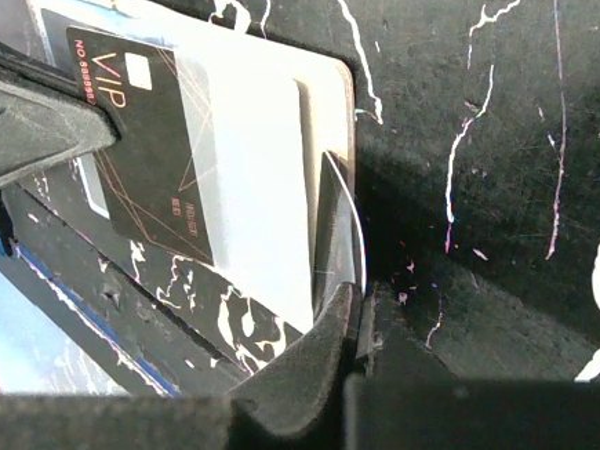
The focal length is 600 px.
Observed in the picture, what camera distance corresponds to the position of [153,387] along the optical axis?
37.8 cm

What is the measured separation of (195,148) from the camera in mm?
210

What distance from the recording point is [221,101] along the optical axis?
7.55 inches

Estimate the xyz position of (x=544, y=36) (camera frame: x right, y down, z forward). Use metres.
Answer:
(0.049, -0.038, 0.114)

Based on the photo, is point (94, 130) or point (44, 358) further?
point (44, 358)

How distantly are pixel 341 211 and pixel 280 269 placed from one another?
0.146 ft

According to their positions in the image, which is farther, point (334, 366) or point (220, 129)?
point (220, 129)

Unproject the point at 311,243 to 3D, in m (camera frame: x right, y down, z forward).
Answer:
(0.004, 0.006, 0.196)

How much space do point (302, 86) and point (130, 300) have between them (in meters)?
0.219

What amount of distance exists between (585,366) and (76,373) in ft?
1.450

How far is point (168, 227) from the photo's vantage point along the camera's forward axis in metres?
0.244

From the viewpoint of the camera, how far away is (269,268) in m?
0.218

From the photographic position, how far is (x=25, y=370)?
63.0 cm

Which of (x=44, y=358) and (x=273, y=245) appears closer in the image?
(x=273, y=245)

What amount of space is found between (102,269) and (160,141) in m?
0.163

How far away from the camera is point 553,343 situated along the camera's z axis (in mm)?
146

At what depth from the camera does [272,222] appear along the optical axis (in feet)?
0.669

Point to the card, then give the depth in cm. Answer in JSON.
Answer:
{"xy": [148, 142], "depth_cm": 22.3}
